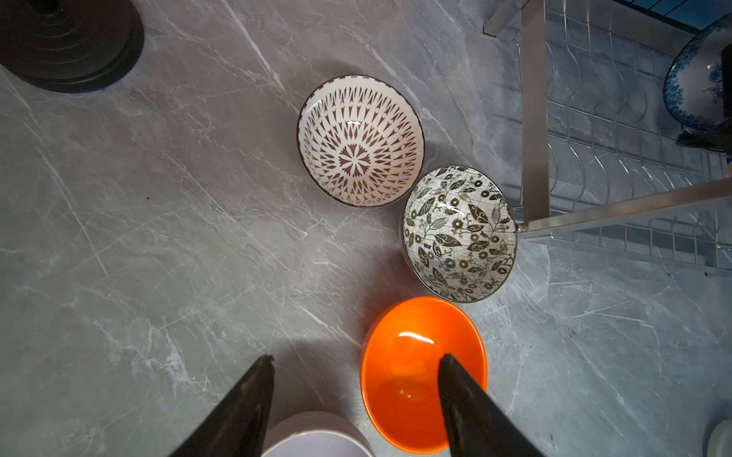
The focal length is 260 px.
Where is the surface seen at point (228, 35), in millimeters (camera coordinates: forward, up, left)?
(266, 183, 134)

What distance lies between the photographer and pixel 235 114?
10.10 inches

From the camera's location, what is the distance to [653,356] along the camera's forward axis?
0.33 m

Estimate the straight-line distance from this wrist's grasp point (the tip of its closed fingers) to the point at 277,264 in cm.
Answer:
17.0

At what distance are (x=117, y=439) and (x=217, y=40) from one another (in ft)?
1.13

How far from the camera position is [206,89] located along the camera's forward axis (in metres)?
0.25

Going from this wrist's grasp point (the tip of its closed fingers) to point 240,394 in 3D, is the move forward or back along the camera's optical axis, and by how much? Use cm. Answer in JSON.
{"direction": "back", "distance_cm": 2.1}

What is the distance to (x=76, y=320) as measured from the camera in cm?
20.7

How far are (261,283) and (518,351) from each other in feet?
0.95

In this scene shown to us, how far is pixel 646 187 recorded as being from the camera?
0.37m

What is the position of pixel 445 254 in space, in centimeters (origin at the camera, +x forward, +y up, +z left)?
(27.5, -3.0, -9.4)

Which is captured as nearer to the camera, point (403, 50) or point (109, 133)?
point (109, 133)

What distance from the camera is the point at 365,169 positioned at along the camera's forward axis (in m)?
0.26

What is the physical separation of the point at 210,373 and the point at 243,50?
294mm

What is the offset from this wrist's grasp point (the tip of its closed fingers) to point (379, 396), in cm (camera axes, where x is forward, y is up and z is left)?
(12.8, -9.0, -1.8)

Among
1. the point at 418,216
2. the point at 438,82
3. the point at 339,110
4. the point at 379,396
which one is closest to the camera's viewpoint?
the point at 379,396

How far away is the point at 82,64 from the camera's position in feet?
0.72

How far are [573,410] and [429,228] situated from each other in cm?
26.4

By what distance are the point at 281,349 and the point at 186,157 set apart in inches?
7.50

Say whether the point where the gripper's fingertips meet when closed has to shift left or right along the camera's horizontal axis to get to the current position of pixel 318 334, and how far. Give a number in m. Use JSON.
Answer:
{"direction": "left", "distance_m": 0.038}

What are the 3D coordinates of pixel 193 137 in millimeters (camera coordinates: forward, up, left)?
(245, 78, 157)

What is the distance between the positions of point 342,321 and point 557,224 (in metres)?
0.21

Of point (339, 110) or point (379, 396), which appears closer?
point (379, 396)

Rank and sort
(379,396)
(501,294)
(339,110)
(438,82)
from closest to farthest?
1. (379,396)
2. (339,110)
3. (501,294)
4. (438,82)

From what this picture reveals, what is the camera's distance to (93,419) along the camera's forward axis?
0.660 feet

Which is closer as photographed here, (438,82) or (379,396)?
(379,396)

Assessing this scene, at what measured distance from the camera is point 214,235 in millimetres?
237
